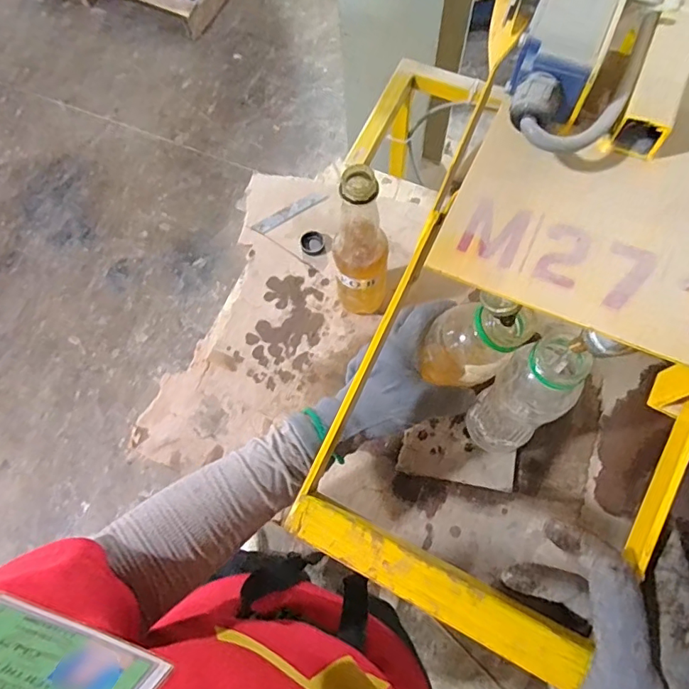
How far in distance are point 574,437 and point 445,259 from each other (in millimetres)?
344

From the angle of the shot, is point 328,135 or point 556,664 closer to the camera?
point 556,664

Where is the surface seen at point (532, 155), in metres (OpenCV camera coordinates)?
(0.110, -0.110, 0.289)

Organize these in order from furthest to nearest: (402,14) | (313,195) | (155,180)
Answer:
(155,180) → (402,14) → (313,195)

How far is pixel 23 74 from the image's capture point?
1777 mm

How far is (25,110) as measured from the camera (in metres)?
1.72

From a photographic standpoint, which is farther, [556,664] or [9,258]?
[9,258]

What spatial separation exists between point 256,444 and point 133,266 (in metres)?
1.33

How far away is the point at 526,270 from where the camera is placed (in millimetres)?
266

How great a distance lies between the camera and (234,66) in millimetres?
1784

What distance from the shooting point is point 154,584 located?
13.15 inches

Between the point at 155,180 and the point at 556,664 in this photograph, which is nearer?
the point at 556,664

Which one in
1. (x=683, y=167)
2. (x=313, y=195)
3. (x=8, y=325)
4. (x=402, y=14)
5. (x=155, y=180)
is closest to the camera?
(x=683, y=167)

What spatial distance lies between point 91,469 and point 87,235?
72.9 centimetres

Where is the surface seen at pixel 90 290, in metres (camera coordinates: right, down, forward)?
(-0.766, -0.162, 1.496)

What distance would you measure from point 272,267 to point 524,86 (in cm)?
39.6

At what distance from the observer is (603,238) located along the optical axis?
26.9 centimetres

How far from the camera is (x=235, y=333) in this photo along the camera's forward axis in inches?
22.87

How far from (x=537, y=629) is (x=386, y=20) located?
985mm

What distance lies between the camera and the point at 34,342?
1447 millimetres

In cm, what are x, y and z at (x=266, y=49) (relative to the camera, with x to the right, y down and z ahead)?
(-28.6, -108.4, 182.0)

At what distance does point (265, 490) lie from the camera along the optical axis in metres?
0.36

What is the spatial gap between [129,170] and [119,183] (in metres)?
0.06
